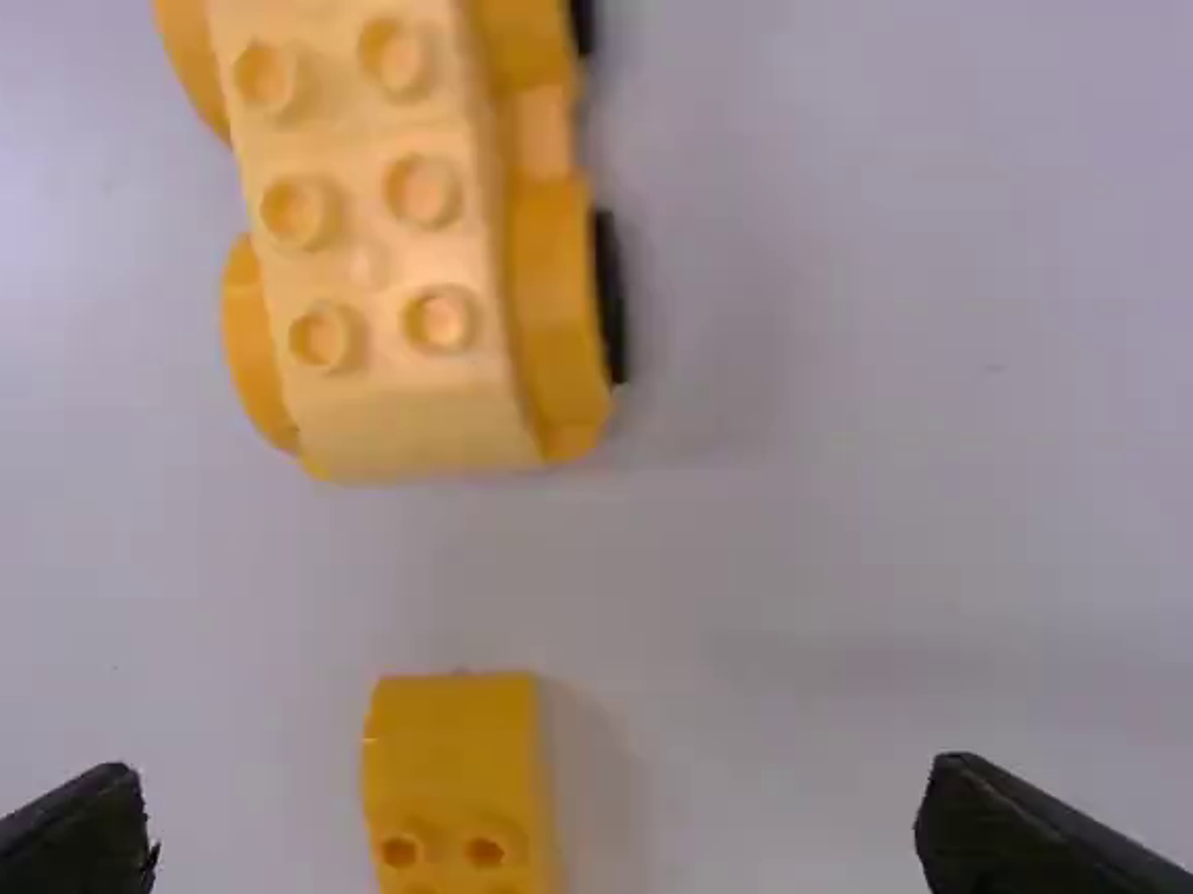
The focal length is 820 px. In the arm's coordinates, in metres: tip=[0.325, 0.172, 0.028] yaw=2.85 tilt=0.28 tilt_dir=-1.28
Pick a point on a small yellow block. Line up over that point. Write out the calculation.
Small yellow block: at (469, 820)
Where the gripper would land: (590, 614)
Error right in the picture ~ -0.020 m
Error up in the picture ~ -0.032 m
Picture right, in the arm's axes = (cos(yaw), sin(yaw)) = (cos(2.85), sin(2.85)) = (-0.958, 0.287)
Picture up, in the arm's axes = (-sin(yaw), cos(yaw)) = (-0.287, -0.958)
Move = error right * picture right + error up * picture up = -0.020 * (-0.958, 0.287) + (-0.032) * (-0.287, -0.958) = (0.028, 0.025) m
New position = tip + move = (0.325, 0.172) + (0.028, 0.025) = (0.353, 0.197) m
Length of the move = sqrt(0.028**2 + 0.025**2) = 0.038 m
Lined up before moving (within 0.02 m)? 0.038 >= 0.02, so no
